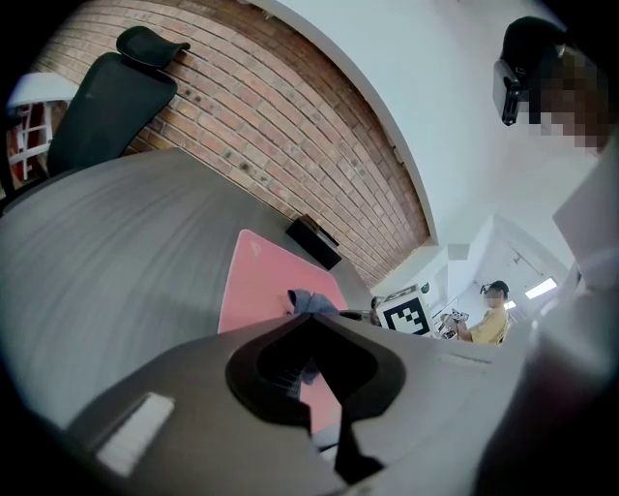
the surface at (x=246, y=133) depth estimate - 47.8 cm.
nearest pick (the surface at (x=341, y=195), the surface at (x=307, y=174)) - The surface at (x=307, y=174).
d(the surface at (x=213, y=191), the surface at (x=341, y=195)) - 59.9 cm.
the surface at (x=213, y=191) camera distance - 40.4 cm.
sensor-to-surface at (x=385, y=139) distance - 61.9 cm.
